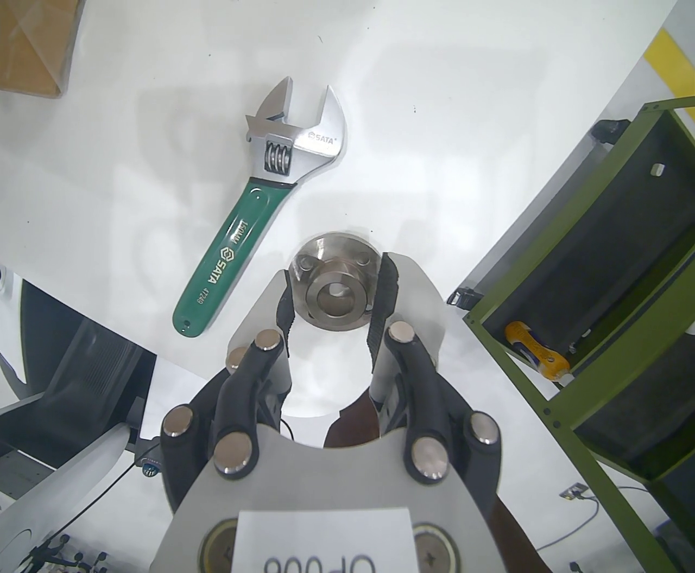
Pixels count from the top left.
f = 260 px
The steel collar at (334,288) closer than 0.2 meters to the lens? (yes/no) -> yes
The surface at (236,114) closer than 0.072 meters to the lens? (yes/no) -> no
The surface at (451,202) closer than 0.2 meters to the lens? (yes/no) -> yes
